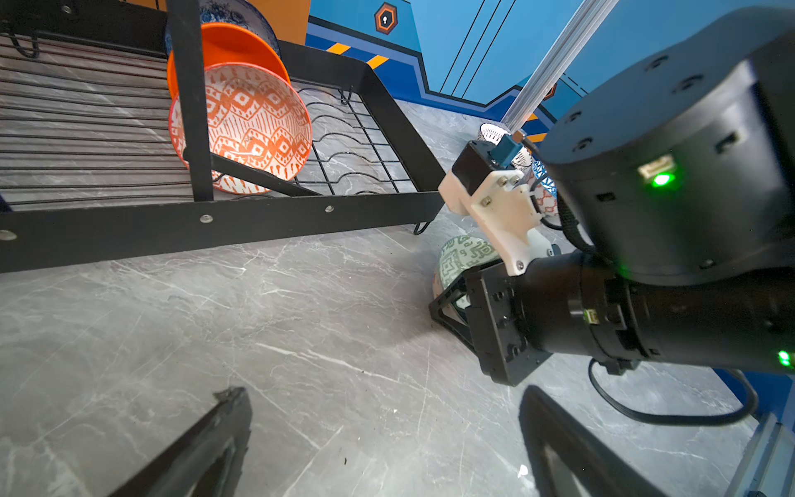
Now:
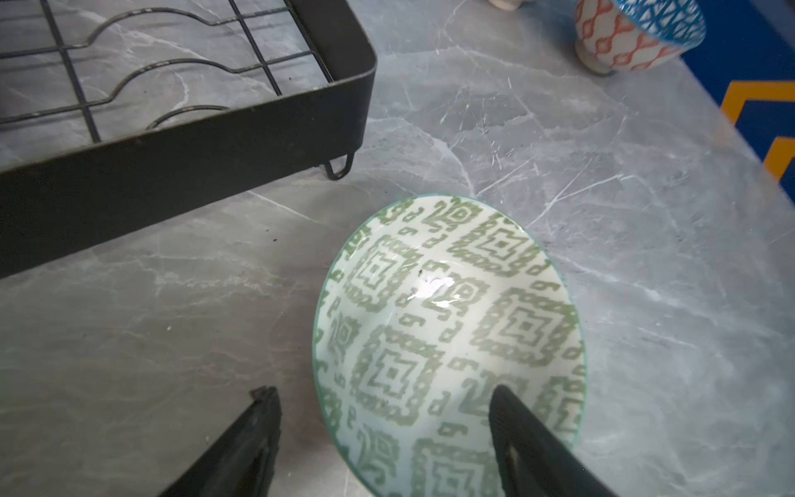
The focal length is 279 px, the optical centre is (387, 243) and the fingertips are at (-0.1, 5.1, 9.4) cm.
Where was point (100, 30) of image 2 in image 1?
[331, 157]
